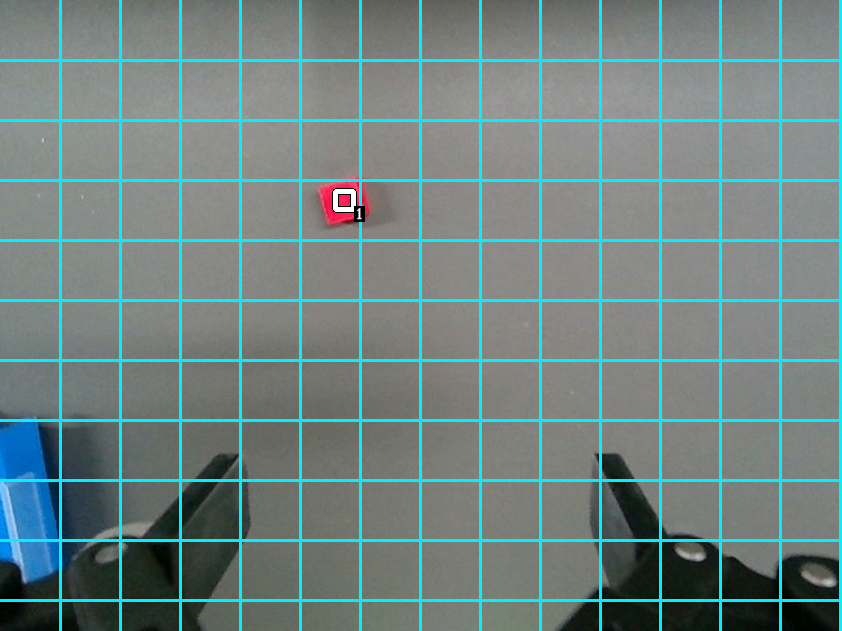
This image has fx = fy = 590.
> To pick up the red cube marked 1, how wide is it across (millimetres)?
44 mm
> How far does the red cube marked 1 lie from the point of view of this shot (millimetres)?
533 mm
